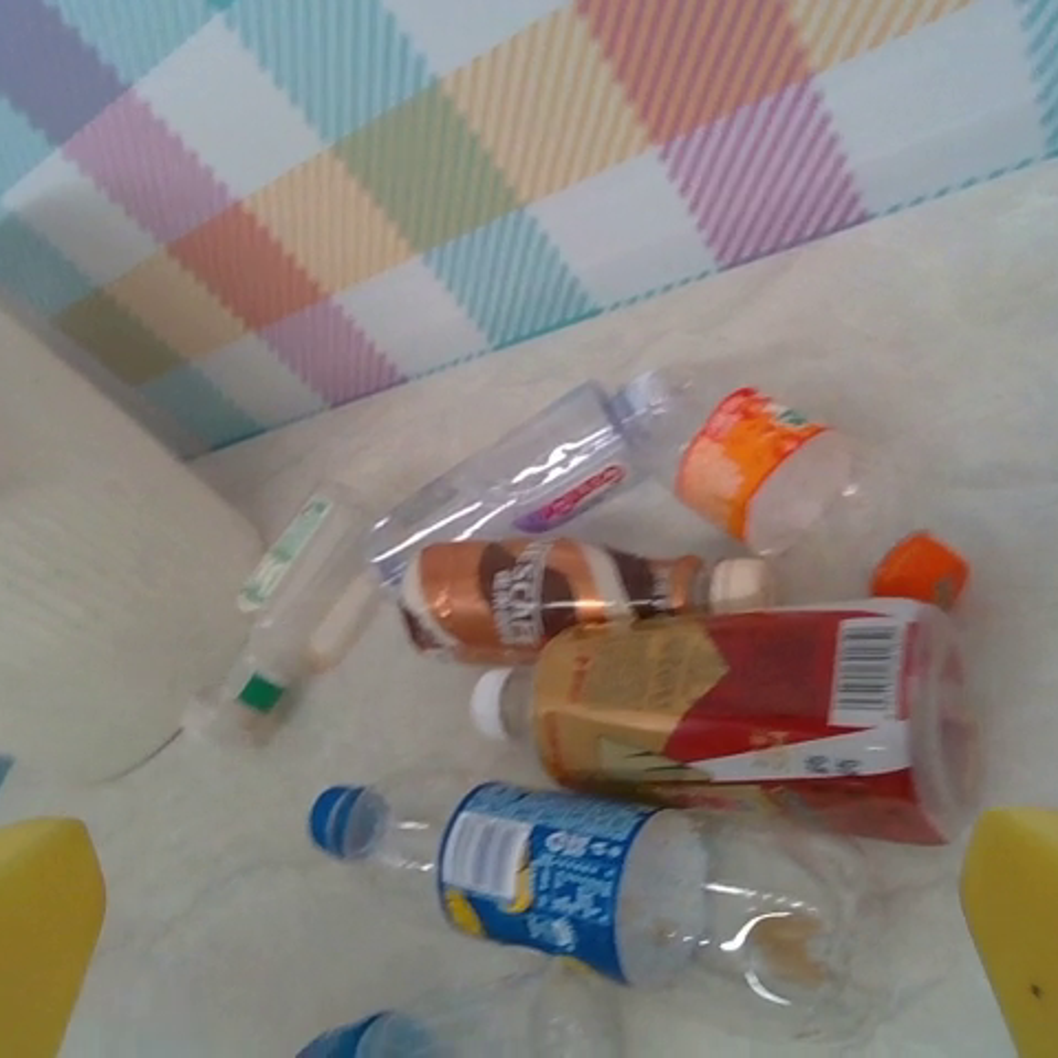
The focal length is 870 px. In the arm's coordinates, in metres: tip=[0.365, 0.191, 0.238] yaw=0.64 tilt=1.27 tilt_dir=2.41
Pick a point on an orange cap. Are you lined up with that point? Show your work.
Orange cap: at (924, 571)
Spot straight below the gripper: below the image
Offset right in the image ≈ 0.044 m
Offset up in the image ≈ 0.154 m
Image right, in the arm's axes = (cos(yaw), sin(yaw)) = (cos(0.64), sin(0.64)) = (0.802, 0.597)
Image up, in the arm's axes = (-sin(yaw), cos(yaw)) = (-0.597, 0.802)
Move = offset right · image right + offset up · image up = 0.044 · (0.802, 0.597) + 0.154 · (-0.597, 0.802) = (-0.057, 0.150) m
New position = tip + move = (0.365, 0.191) + (-0.057, 0.150) = (0.308, 0.341) m
Length of the move = √((-0.057)² + 0.150²) = 0.160 m
Lined up (within 0.02 m)? 0.160 ≥ 0.02, so no
